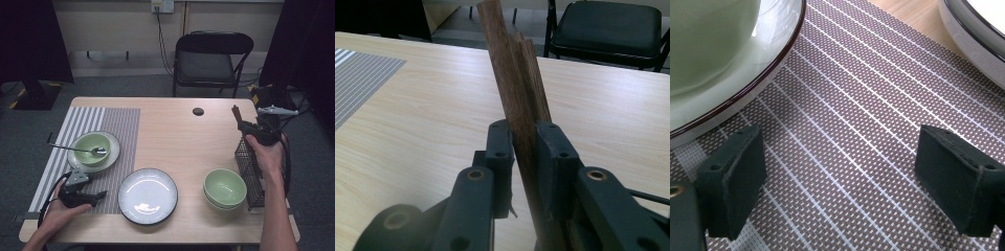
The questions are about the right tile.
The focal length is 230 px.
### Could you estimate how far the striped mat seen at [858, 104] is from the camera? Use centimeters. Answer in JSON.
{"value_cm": 12.5}

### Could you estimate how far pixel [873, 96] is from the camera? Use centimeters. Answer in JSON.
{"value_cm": 12.8}

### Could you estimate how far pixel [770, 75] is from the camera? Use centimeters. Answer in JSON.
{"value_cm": 9.4}

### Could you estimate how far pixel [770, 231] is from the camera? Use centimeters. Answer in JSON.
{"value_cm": 9.0}

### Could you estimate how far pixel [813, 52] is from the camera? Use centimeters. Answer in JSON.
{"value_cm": 14.3}

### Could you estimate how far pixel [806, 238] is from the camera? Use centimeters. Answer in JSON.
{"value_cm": 9.0}

